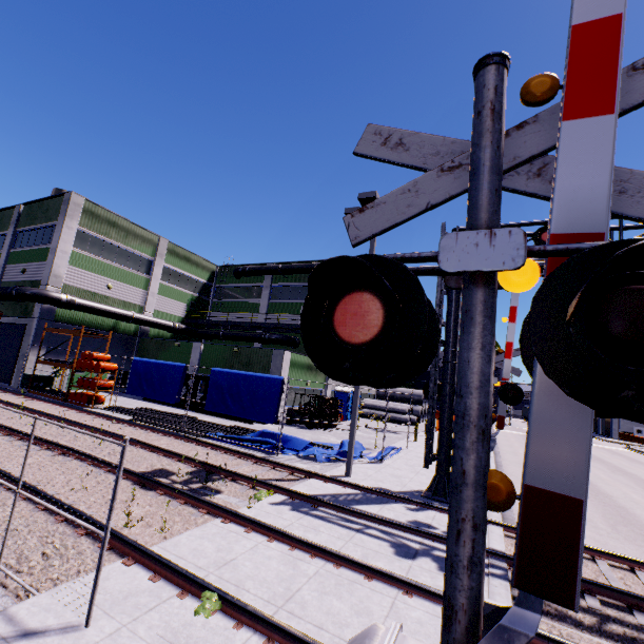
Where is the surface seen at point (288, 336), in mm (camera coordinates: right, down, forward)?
(-3209, 1433, 31923)

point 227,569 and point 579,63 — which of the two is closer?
point 579,63

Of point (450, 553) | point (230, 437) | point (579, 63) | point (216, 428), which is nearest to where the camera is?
point (450, 553)

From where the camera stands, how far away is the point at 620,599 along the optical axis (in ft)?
19.5

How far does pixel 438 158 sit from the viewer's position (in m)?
2.34

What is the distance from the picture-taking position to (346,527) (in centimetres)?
731

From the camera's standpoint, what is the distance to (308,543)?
239 inches

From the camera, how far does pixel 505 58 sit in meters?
2.08

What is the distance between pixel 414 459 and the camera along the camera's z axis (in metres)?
16.2

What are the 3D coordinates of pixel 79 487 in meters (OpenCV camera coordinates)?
(-5.50, 3.76, 7.52)

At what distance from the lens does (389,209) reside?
238 centimetres

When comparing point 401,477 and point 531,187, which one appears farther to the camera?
point 401,477

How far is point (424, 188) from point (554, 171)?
2.39 ft

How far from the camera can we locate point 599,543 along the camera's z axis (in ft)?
30.0

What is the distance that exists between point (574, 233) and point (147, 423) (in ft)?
62.2

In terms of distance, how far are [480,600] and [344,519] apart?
7.00 meters

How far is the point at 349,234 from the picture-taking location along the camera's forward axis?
8.12 feet

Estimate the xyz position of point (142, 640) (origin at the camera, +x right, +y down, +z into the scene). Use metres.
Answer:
(-1.98, 3.52, 3.64)

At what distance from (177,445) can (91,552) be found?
25.4ft

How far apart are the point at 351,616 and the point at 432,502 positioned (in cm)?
624

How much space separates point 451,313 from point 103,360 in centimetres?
2028

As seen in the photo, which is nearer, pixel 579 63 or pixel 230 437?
pixel 579 63

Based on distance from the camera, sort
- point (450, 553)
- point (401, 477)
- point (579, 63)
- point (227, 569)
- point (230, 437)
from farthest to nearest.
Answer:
point (230, 437) → point (401, 477) → point (227, 569) → point (579, 63) → point (450, 553)
